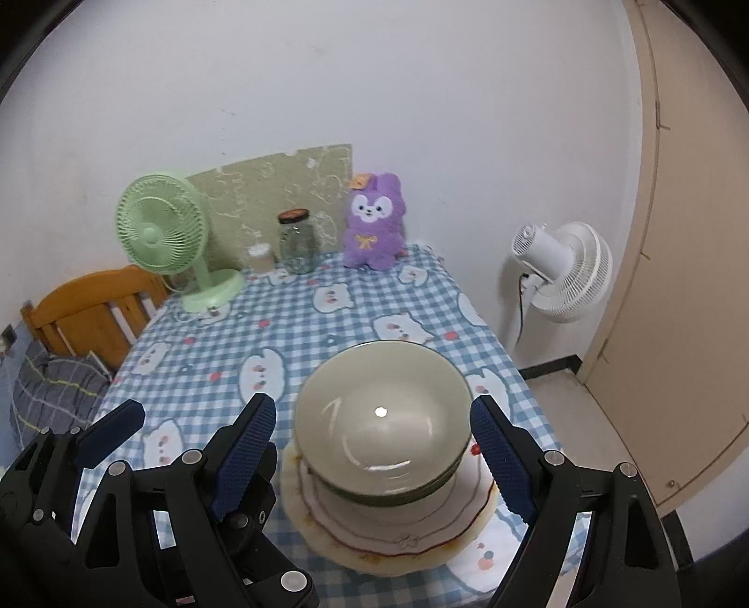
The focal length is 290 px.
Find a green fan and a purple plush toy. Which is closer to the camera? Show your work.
Green fan: at (162, 220), depth ≈ 38.8 cm
Purple plush toy: at (373, 239), depth ≈ 59.8 cm
Comparison: 38.8 < 59.8
Answer: green fan
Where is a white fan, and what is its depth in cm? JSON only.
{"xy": [568, 260], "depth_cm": 59.8}
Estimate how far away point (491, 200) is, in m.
0.70
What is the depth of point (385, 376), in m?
0.23
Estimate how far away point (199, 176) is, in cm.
54.1
